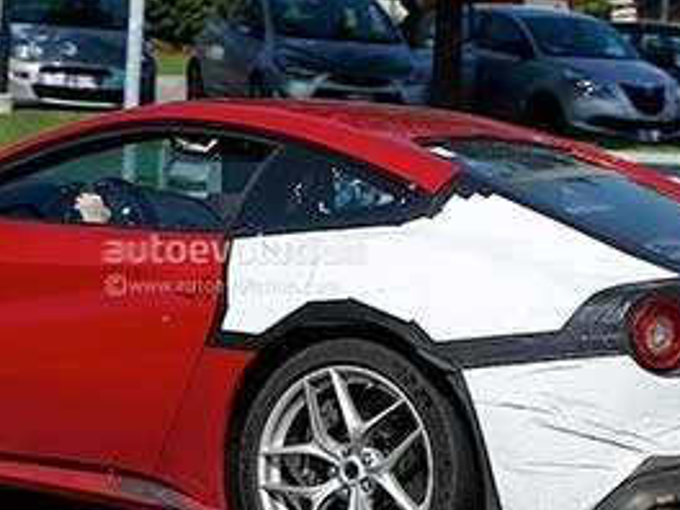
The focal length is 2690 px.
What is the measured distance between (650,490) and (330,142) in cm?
151

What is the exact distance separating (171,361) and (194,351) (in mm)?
84

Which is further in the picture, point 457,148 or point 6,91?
point 6,91

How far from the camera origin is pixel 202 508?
774 cm

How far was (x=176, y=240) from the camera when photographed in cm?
784

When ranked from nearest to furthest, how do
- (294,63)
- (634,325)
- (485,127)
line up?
(634,325) → (485,127) → (294,63)

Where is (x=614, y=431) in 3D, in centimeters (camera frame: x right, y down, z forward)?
(72, 46, 707)

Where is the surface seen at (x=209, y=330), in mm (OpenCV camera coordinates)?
(-372, 217, 7686)

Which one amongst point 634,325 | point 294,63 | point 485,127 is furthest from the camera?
point 294,63

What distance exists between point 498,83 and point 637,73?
155cm

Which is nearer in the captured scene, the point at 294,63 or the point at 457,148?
the point at 457,148

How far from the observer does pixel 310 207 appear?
25.5 feet

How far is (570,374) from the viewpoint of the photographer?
23.3 ft

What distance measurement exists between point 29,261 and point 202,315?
68cm

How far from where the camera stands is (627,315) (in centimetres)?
710

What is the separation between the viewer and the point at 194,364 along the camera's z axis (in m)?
7.71

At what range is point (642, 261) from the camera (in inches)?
288

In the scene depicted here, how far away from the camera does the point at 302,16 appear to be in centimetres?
2933

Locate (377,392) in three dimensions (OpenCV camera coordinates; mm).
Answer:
(103, 381, 7438)

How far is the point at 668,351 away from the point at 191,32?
4144 cm

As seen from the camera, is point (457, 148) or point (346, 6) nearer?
point (457, 148)

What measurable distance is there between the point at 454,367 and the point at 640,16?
1884 inches

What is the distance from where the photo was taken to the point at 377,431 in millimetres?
7434
